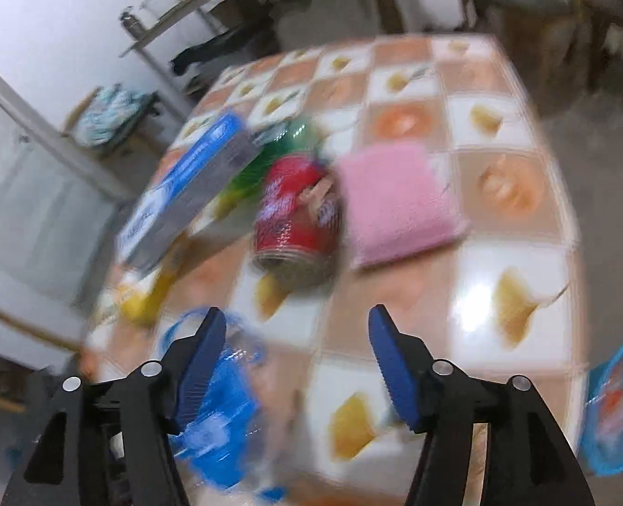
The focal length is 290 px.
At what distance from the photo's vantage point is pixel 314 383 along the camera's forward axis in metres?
0.200

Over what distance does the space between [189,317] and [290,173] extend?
184mm

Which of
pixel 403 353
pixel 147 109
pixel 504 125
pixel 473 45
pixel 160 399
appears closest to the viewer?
pixel 160 399

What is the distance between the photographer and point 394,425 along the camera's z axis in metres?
0.163

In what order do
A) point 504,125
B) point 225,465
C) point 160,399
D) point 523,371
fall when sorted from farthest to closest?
point 504,125 > point 225,465 > point 523,371 > point 160,399

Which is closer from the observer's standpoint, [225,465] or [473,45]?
[225,465]

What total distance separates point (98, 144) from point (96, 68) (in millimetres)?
532

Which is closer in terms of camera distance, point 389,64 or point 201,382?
point 201,382

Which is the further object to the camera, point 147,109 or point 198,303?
point 147,109

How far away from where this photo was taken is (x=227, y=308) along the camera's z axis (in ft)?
0.869

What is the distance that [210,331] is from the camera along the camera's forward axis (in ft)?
0.319

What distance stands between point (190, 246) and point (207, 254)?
0.126 ft

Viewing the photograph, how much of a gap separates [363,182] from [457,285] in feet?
0.367

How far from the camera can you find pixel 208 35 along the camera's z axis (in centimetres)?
142.2

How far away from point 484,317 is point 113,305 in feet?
1.502

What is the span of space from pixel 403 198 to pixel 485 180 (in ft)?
0.268

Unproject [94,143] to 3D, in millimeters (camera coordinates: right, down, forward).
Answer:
(-1177, -593, 1135)

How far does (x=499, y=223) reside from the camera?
0.614ft

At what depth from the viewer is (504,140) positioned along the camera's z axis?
0.212 meters

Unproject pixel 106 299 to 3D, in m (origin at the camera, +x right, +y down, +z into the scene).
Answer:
(-0.325, 0.079, 0.365)

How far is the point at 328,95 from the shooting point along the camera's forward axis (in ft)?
1.165

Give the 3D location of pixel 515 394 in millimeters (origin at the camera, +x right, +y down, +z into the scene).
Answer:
(59, 41, 59)

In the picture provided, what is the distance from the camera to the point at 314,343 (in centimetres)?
21.4
